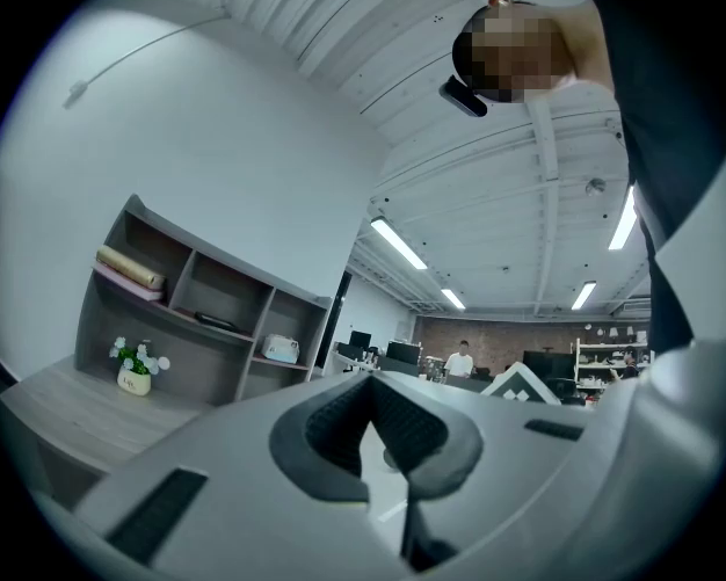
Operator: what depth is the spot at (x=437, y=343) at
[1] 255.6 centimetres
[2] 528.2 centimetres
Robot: 2
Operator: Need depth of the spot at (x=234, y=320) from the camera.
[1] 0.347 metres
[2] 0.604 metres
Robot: 2
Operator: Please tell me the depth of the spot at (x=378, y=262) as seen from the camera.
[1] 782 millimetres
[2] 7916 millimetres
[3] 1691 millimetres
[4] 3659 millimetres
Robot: 4
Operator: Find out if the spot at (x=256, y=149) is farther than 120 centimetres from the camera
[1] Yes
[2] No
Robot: 2
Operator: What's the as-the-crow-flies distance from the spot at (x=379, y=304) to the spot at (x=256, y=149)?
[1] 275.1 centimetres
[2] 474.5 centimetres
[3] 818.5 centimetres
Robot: 2
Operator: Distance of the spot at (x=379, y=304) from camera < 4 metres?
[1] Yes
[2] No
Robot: 2
